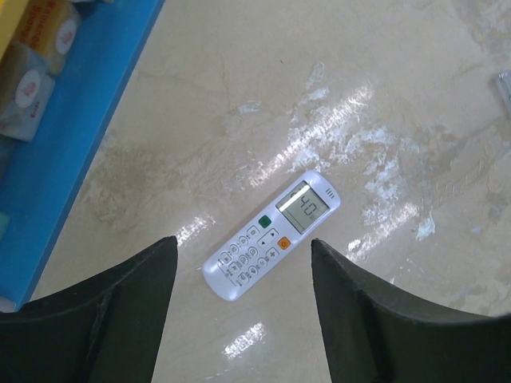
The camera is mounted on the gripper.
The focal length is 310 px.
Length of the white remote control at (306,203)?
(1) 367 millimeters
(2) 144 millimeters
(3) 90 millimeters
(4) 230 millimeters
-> 2
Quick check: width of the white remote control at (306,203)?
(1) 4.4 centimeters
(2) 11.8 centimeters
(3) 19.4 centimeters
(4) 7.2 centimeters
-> 1
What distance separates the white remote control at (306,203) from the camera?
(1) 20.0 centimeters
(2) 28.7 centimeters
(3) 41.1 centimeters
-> 2
